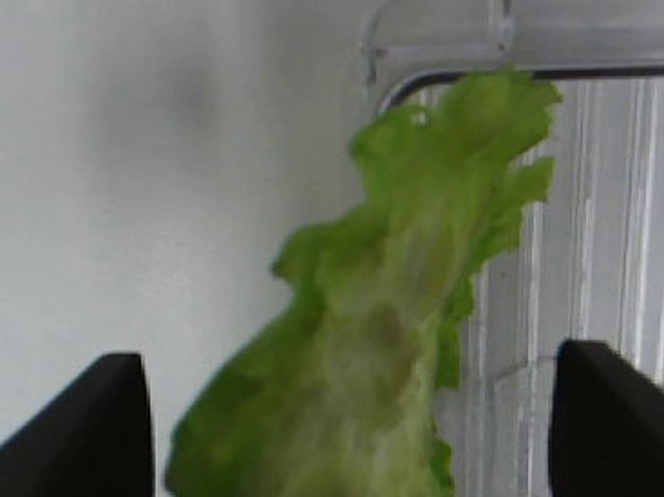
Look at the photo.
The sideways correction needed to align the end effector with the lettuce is 0.4 cm left.
